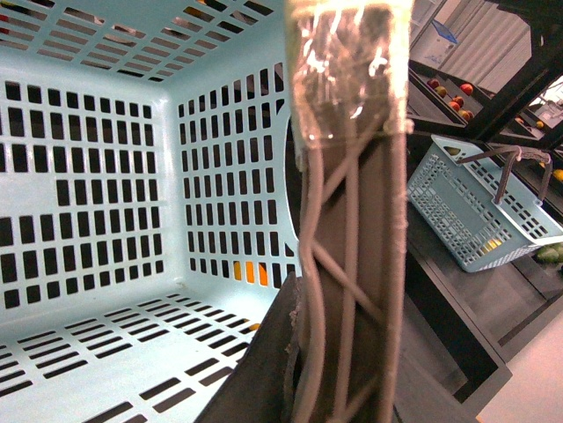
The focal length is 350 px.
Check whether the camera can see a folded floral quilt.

no

If I'm looking through this camera, how far away is the spot at (249, 226)?

Around 29.9 centimetres.

Judging by depth only, is the spot at (372, 235) nearer to the viewer than the spot at (103, 164)?

yes

Could you estimate how far the handle located at (353, 248) is from the camera? Not visible? Then just say "n/a".

The camera is 6.6 centimetres from the handle located at (353, 248).

